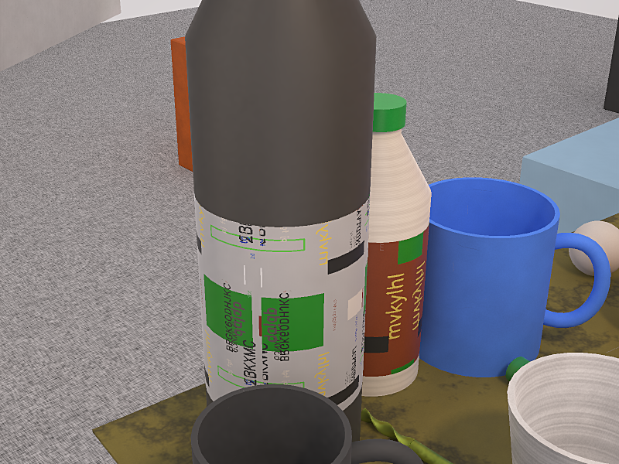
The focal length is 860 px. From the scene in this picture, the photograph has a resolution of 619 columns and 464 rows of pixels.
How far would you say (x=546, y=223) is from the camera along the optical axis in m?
0.559

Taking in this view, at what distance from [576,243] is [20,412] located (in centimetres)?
158.5

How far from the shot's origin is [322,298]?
415 mm

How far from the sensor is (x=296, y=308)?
1.353 ft

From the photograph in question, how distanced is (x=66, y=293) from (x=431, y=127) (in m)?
1.759

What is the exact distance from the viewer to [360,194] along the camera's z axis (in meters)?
0.409

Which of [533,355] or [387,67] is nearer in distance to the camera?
[533,355]

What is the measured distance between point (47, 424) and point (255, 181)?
1.590 meters

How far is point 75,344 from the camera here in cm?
208.9

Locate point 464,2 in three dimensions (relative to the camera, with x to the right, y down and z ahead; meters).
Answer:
(1.024, -1.514, 5.677)

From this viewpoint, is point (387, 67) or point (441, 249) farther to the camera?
point (387, 67)

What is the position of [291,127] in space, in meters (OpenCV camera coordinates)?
(-0.008, -0.045, 0.371)

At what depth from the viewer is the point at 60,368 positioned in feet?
6.564

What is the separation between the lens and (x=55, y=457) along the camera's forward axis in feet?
5.676

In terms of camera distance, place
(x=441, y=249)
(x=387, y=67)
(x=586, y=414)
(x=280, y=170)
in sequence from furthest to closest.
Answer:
(x=387, y=67) > (x=441, y=249) > (x=586, y=414) > (x=280, y=170)

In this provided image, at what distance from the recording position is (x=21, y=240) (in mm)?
2578

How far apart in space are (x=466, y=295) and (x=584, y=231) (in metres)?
0.175
